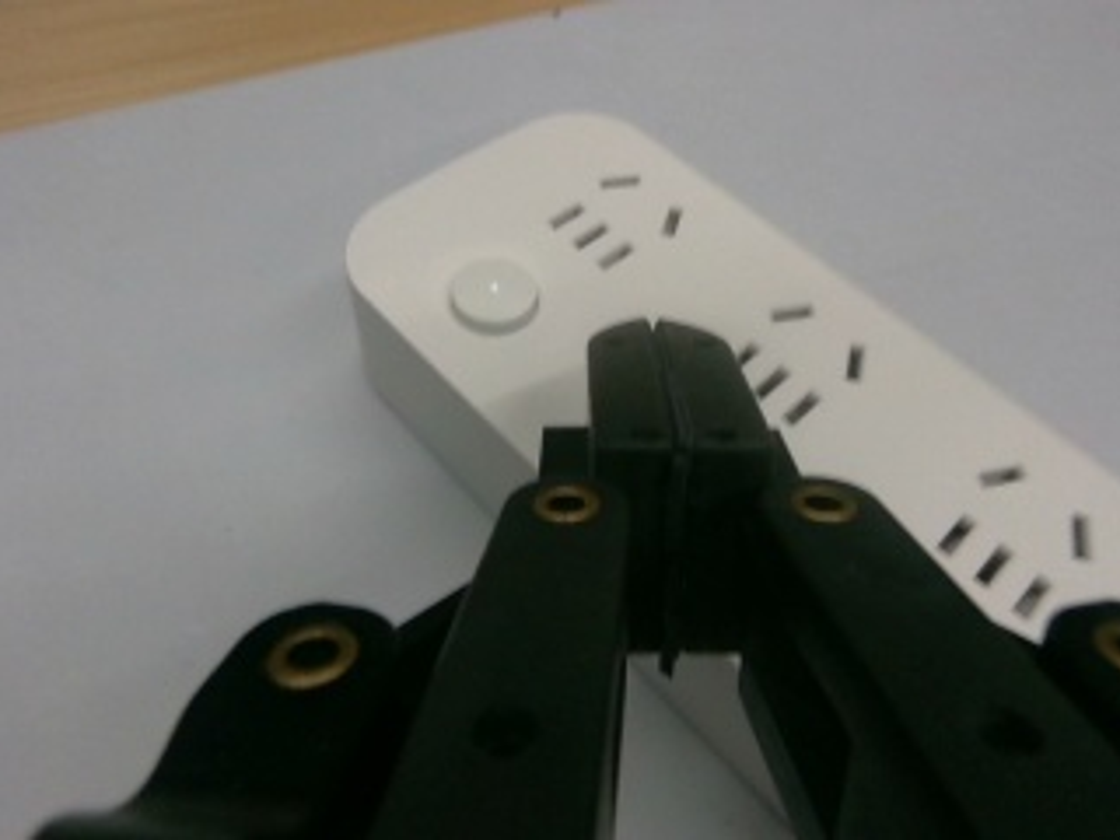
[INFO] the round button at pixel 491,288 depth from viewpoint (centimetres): 12.6
